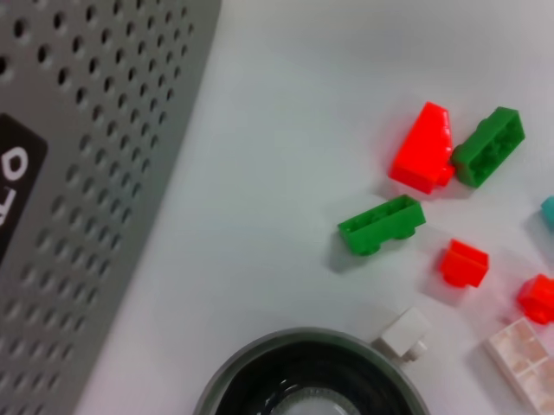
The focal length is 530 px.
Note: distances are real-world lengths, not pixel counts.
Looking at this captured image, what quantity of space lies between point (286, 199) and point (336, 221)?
0.077 feet

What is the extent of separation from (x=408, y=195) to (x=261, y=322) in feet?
0.259

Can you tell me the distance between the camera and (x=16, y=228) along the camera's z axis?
0.460ft

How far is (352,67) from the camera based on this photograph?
0.243 m

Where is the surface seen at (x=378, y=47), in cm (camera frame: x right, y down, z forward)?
(4.9, -7.5, 24.5)

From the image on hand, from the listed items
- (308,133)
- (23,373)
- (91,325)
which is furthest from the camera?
(308,133)

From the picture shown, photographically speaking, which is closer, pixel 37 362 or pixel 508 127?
pixel 37 362

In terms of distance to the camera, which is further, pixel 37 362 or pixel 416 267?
pixel 416 267

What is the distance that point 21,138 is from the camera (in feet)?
0.439

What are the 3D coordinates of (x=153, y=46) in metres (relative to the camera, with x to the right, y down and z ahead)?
(-0.042, -0.058, 0.188)

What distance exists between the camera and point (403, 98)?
236mm

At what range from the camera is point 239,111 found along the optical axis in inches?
9.59

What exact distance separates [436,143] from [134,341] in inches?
5.79

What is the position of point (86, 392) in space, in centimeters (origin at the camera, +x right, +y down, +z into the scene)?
(-7.4, 7.3, 21.4)

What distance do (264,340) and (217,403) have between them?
25mm

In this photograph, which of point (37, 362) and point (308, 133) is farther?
point (308, 133)

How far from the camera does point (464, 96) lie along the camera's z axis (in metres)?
0.233

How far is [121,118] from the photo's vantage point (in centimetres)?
17.7

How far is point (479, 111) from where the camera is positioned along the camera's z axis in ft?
0.755

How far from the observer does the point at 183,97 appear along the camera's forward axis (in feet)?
0.734

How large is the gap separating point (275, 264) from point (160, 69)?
0.295ft

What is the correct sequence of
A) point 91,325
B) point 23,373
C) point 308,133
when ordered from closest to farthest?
point 23,373
point 91,325
point 308,133

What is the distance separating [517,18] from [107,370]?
0.235 meters
